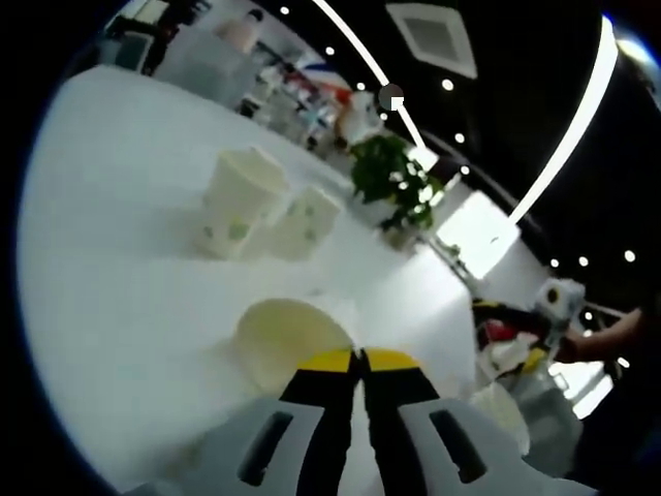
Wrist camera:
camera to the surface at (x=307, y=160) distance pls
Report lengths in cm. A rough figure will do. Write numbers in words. ninety-one centimetres
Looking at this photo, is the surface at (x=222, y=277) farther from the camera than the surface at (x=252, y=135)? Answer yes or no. no
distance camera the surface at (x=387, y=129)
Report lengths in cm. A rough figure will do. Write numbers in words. five hundred seventy centimetres
